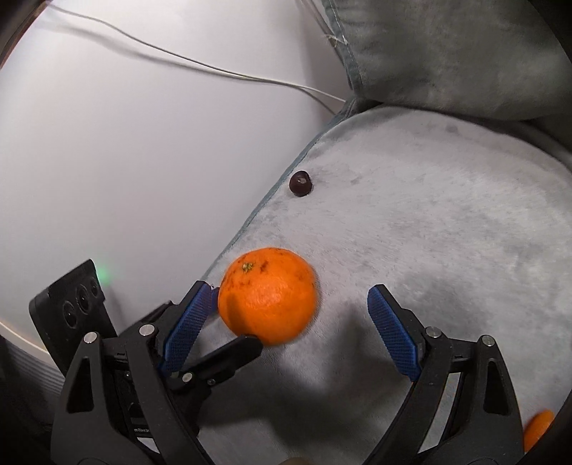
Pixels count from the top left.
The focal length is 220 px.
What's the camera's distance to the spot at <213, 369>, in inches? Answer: The camera is 3.9 inches from the spot at <213, 369>.
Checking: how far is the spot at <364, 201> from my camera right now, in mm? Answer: About 173 millimetres.
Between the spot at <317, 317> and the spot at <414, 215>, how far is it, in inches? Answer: They're about 4.0 inches apart.
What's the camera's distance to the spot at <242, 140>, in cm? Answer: It's about 21.7 centimetres away.
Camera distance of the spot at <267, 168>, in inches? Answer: 9.7 inches from the camera.
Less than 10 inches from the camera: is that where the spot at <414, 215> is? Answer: Yes.
